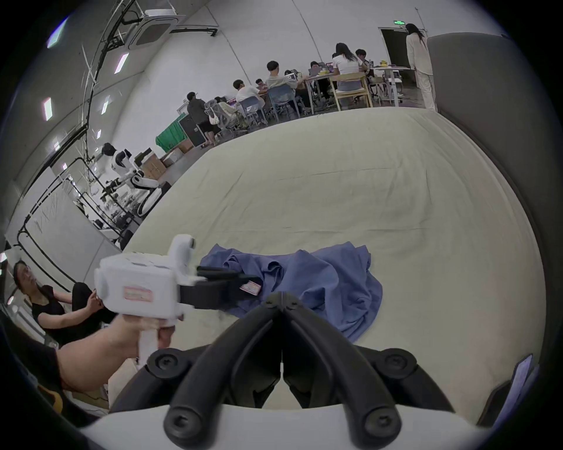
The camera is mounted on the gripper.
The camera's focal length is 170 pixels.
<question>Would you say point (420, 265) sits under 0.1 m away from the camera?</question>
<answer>No</answer>
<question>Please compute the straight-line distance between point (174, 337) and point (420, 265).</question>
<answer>About 0.565 m</answer>
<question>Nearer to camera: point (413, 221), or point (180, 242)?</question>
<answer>Point (180, 242)</answer>
